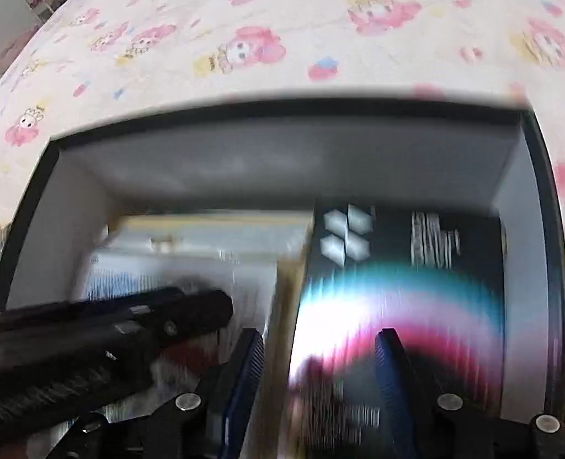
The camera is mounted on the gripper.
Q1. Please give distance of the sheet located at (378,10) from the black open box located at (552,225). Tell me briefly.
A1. About 32.0 cm apart.

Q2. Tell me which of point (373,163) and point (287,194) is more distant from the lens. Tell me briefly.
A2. I'd go with point (287,194).

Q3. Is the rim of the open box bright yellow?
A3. No, the rim of the open box is black.

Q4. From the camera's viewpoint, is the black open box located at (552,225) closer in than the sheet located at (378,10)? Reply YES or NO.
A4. YES

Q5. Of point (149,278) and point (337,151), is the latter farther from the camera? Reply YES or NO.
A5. NO

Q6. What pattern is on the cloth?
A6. It has pink cartoon characters scattered on a pale background.

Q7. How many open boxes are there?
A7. One

